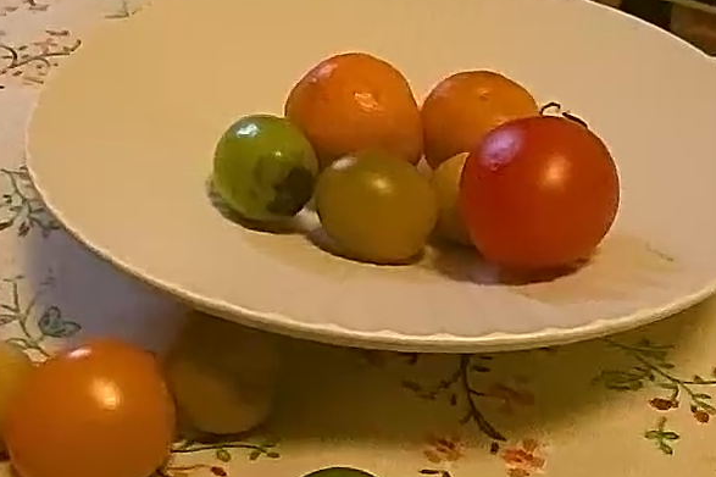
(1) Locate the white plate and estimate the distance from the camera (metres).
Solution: x=121, y=100, 0.259 meters
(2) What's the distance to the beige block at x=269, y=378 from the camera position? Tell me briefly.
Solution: I can't find the beige block in this picture.
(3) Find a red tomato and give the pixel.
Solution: x=538, y=192
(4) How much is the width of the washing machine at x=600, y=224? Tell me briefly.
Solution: I can't see the washing machine here.
